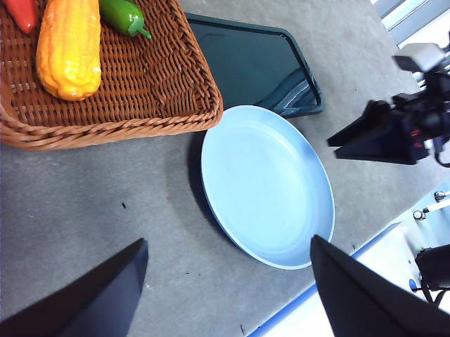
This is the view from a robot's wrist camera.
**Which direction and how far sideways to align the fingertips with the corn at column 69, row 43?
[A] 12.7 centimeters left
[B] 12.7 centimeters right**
A

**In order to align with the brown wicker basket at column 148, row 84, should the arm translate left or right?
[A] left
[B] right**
A

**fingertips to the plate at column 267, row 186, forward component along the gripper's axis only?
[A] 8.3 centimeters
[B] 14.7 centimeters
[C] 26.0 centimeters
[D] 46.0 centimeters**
C

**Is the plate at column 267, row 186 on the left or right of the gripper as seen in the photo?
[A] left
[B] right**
B

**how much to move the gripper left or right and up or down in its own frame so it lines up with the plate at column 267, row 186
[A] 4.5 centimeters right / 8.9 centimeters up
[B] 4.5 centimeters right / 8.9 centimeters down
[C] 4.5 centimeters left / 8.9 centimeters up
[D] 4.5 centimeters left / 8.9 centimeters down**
B

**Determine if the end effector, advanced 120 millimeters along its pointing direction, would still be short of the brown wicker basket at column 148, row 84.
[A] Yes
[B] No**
A

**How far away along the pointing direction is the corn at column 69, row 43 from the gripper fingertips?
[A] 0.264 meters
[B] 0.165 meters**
B

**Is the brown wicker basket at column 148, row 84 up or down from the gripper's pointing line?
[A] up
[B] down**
A

